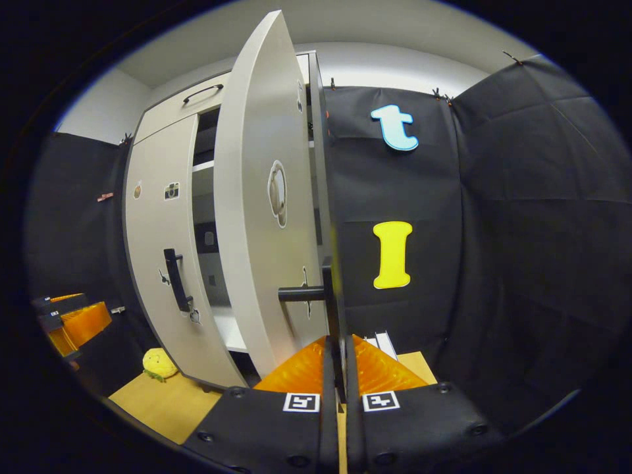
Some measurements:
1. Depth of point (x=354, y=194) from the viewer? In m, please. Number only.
0.761
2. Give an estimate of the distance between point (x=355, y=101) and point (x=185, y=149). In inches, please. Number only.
30.1
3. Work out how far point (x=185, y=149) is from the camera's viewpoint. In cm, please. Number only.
31.6
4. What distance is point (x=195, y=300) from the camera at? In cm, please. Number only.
33.3
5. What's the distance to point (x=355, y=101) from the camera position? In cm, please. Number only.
73.5
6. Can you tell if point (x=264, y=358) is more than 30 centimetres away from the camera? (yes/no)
No.
